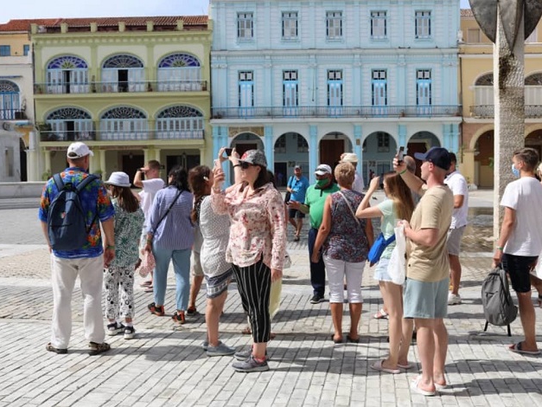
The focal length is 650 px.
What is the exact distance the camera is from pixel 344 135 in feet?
127

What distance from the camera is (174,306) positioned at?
7352 millimetres

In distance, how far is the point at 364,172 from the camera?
39751 mm

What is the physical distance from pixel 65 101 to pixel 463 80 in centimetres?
2328

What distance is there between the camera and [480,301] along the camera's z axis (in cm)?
732

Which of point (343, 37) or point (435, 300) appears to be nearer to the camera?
point (435, 300)

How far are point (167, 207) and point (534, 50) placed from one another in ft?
114

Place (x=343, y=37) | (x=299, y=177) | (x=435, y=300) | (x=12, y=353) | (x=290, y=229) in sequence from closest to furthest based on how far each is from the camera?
(x=435, y=300) < (x=12, y=353) < (x=299, y=177) < (x=290, y=229) < (x=343, y=37)

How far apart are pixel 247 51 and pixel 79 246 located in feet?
110

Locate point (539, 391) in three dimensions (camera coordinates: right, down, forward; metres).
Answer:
(1.85, 1.29, 4.40)

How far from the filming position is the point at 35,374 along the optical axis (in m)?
4.95

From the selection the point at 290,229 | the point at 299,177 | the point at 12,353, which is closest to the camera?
the point at 12,353

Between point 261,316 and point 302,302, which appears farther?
point 302,302

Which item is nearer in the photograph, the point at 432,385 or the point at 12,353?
the point at 432,385

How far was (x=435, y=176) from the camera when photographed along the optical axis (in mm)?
4362

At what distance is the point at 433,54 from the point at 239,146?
12.9 metres

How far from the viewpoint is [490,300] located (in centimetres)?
512

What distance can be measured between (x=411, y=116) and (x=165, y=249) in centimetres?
3213

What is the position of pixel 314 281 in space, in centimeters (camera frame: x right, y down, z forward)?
(50, 90, 744)

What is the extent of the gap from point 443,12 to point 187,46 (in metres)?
15.0

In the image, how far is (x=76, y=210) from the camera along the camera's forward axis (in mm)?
5312

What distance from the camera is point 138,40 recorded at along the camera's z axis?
3804 cm

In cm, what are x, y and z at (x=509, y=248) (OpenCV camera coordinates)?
(195, 37, 524)
